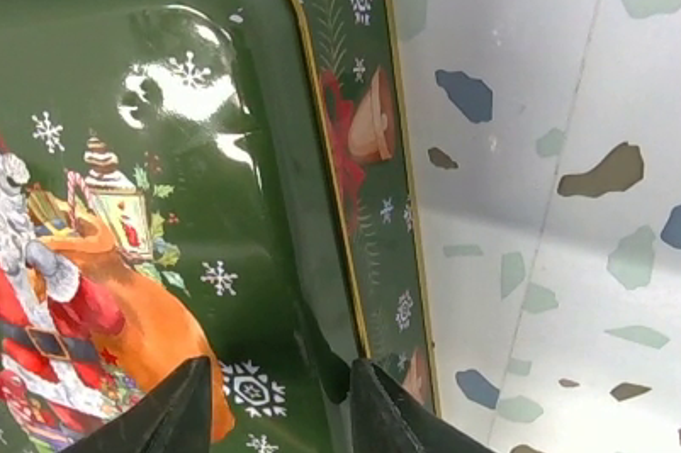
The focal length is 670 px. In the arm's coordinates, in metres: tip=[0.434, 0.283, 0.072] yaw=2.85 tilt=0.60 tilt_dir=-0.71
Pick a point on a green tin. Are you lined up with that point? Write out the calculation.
Green tin: at (111, 165)
Going straight down, the gripper lands at: (278, 374)
Error right in the picture: about -0.035 m
Error up in the picture: about 0.045 m
Picture right, in the arm's axes = (cos(yaw), sin(yaw)) = (cos(2.85), sin(2.85)) = (-0.958, 0.287)
Picture up, in the arm's axes = (-sin(yaw), cos(yaw)) = (-0.287, -0.958)
Move = error right * picture right + error up * picture up = -0.035 * (-0.958, 0.287) + 0.045 * (-0.287, -0.958) = (0.021, -0.053) m
Target = tip + move = (0.434, 0.283) + (0.021, -0.053) = (0.455, 0.230) m
Length of the move = sqrt(0.021^2 + (-0.053)^2) = 0.057 m
Lined up (within 0.02 m)? 0.057 >= 0.02, so no
